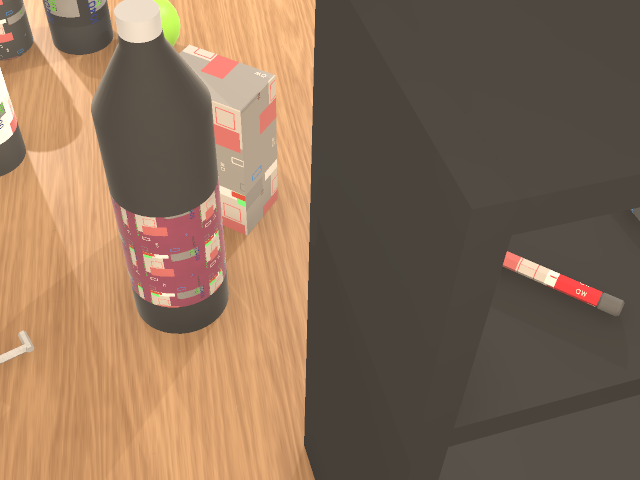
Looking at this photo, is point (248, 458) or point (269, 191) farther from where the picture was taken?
point (269, 191)
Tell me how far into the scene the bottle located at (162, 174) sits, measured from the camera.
0.605 m
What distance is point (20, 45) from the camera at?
1.010 m
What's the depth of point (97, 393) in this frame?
0.709 m
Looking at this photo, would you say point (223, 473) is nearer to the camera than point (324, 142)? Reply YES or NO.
NO
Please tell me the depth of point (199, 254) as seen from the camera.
0.685 m
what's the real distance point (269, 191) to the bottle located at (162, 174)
0.247 m
